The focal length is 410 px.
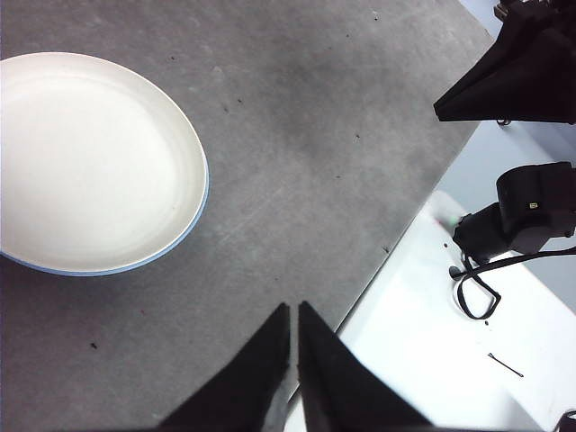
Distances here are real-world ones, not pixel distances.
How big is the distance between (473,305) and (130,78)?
0.458m

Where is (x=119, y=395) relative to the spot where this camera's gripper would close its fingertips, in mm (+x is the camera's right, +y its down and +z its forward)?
(-134, 106, 188)

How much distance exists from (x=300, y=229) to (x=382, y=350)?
0.153 meters

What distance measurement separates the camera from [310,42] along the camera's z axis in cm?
58.1

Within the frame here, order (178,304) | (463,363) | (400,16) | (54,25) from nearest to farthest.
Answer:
(178,304) < (54,25) < (463,363) < (400,16)

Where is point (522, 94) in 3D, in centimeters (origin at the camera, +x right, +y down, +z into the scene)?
(16.6, -8.9, 30.0)

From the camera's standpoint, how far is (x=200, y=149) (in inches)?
13.73

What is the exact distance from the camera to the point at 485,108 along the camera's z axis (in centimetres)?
31.6

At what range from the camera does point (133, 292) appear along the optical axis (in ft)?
1.130

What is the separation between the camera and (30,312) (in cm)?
30.6

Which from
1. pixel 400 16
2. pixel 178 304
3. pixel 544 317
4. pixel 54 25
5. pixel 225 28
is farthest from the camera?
pixel 400 16

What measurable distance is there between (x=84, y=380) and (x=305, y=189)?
28.1 centimetres

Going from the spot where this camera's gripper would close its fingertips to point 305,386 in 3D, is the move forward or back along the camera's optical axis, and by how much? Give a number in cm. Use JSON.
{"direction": "back", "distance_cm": 1.8}

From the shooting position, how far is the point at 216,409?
0.071 metres

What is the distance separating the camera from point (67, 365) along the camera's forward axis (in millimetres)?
303

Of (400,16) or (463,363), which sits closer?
(463,363)

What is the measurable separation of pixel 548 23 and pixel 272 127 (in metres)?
0.286

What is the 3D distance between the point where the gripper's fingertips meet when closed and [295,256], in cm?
30.6

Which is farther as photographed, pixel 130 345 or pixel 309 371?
pixel 130 345

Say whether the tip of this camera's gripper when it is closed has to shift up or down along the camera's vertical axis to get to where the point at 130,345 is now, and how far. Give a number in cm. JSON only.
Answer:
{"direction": "down", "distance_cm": 7.3}

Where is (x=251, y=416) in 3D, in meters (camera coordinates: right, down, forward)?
(-0.007, 0.034, 0.069)

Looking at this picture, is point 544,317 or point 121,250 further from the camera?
point 544,317

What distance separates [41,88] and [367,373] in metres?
0.352

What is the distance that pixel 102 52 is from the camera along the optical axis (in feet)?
1.391

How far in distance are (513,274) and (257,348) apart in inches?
22.41

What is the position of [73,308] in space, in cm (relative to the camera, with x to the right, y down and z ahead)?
(-17.2, 7.1, 32.0)

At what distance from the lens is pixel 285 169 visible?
46.9 cm
